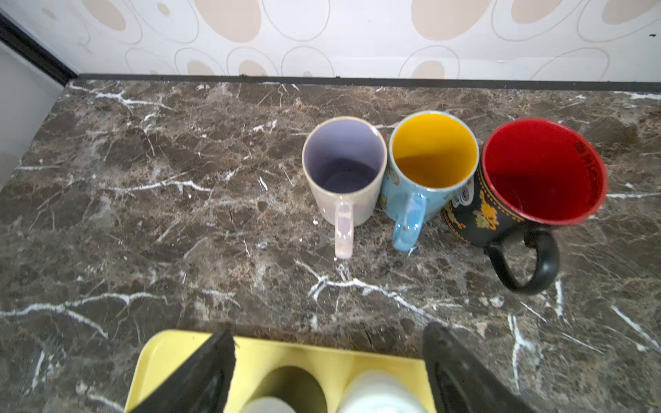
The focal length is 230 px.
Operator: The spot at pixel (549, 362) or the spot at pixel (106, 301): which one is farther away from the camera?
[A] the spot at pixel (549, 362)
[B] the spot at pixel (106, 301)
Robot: B
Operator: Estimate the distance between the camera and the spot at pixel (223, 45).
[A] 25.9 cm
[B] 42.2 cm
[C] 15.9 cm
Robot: B
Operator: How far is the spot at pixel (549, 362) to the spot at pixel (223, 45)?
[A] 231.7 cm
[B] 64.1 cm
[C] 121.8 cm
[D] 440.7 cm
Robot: B
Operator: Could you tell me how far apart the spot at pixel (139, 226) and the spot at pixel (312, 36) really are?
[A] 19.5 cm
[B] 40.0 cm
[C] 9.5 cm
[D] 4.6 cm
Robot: B
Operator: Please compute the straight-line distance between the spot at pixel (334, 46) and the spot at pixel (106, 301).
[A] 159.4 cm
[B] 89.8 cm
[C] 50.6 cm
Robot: C
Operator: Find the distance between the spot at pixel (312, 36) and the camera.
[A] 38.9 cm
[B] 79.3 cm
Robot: A
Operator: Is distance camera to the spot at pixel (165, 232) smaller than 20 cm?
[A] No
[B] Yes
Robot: A
